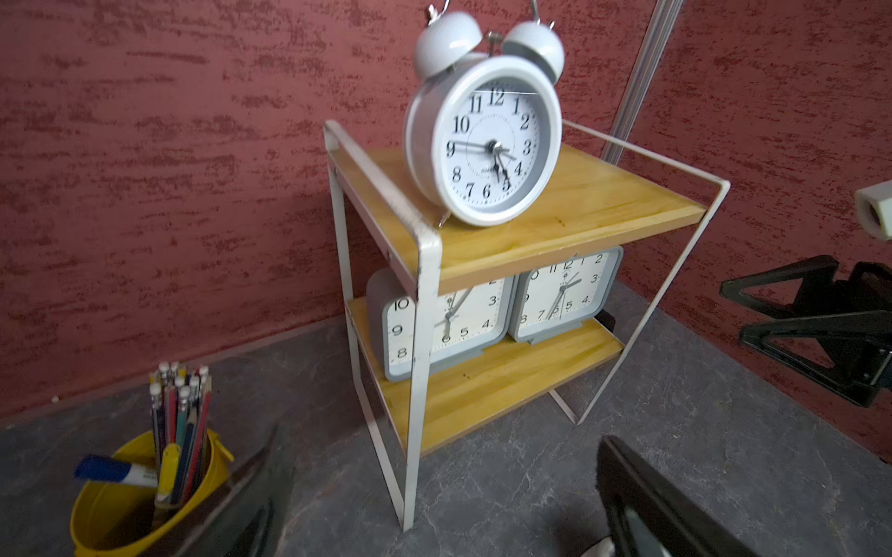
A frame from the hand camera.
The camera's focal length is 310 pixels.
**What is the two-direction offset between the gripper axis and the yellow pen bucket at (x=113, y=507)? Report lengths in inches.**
left by 11.4 / down by 8.1

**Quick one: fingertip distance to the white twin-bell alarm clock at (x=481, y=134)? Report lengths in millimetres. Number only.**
147

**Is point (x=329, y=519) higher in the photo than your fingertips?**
no

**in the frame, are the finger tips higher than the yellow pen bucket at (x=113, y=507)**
yes

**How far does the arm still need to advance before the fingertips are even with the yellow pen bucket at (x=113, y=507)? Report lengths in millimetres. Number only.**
97

